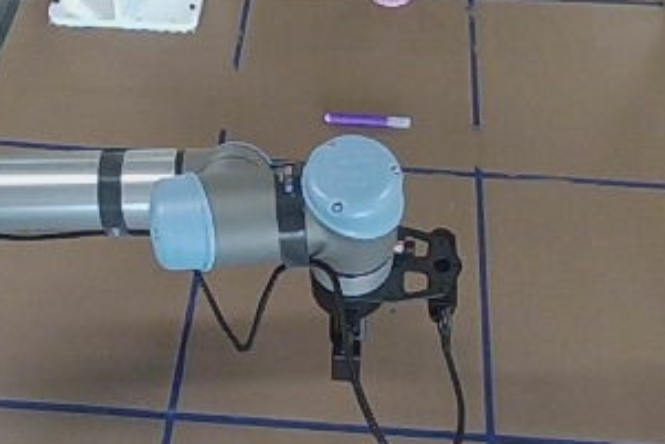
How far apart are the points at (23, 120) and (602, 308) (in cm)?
92.1
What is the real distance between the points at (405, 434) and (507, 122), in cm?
53.8
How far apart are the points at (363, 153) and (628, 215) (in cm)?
73.2
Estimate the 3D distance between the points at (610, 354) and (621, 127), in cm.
40.1
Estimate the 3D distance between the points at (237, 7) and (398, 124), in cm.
38.3
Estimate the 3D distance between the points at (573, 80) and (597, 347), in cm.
47.7
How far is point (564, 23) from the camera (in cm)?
143.9
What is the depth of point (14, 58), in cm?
137.7
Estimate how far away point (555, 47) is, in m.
1.398
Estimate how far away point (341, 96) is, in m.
1.333
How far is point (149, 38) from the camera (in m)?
1.401
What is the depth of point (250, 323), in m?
1.099
